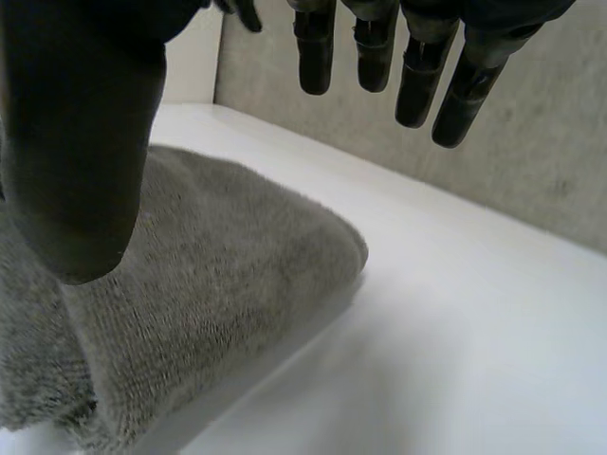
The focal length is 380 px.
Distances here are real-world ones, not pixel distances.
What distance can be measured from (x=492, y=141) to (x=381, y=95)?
207 millimetres

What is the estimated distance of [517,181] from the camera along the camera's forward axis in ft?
1.930

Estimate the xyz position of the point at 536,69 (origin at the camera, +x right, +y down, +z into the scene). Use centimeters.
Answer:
(34.5, -22.6, 54.0)

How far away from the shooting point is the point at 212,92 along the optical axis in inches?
36.22

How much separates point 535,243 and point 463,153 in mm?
181

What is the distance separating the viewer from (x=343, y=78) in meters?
0.714

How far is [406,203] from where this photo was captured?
0.579 metres

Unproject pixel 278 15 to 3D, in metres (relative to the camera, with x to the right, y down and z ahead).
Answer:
(-0.045, -0.428, 0.760)

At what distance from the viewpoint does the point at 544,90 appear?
1.773ft

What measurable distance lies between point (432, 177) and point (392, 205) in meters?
0.149

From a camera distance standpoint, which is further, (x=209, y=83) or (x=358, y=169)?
(x=209, y=83)

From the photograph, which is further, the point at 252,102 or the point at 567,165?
the point at 252,102

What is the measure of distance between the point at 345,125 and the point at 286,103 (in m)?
0.150

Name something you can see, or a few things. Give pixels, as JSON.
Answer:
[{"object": "towel", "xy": [210, 295]}]

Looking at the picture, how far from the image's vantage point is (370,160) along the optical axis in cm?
72.0

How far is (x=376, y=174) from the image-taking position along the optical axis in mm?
652

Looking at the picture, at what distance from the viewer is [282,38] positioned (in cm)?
76.9
